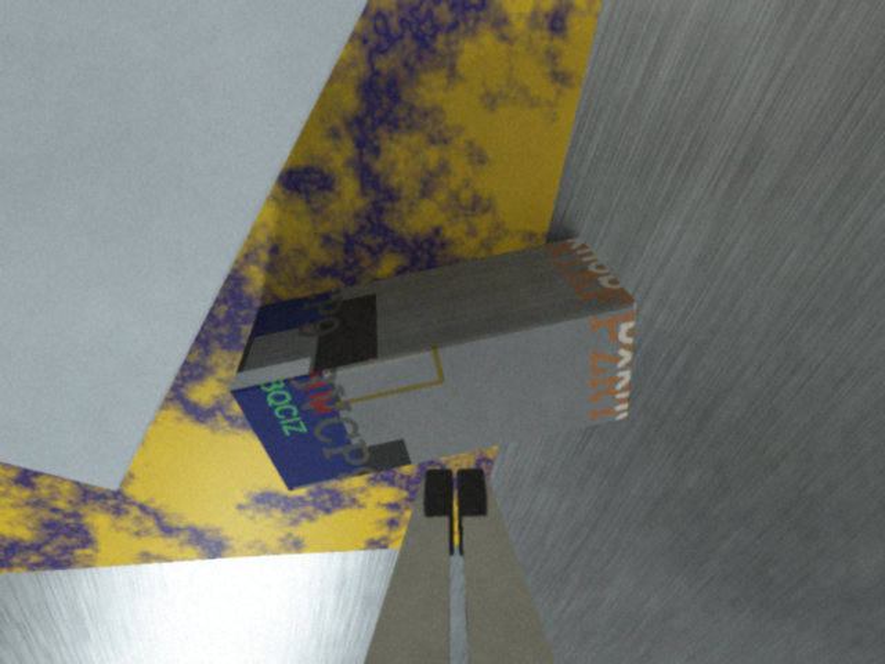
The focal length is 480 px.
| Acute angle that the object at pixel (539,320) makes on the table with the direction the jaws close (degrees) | 8 degrees |
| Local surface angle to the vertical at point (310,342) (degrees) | 0 degrees |
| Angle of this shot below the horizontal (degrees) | 55 degrees |
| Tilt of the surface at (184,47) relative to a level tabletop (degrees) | 0 degrees |
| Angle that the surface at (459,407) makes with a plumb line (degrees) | 90 degrees |
